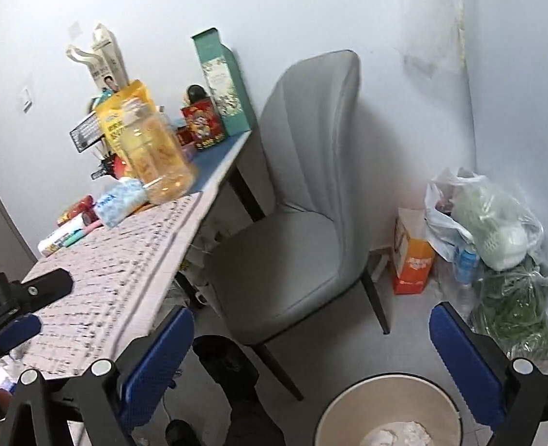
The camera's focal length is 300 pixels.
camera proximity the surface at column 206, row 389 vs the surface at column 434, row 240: the surface at column 434, row 240
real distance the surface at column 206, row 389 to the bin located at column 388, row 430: 77.5 centimetres
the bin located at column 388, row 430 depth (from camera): 52.4 centimetres
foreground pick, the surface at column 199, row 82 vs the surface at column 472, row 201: the surface at column 472, row 201
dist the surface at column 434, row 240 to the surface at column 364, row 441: 64.4 centimetres
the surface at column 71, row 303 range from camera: 40.5 centimetres
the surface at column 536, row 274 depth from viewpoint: 49.8 centimetres
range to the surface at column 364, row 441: 52.4 centimetres
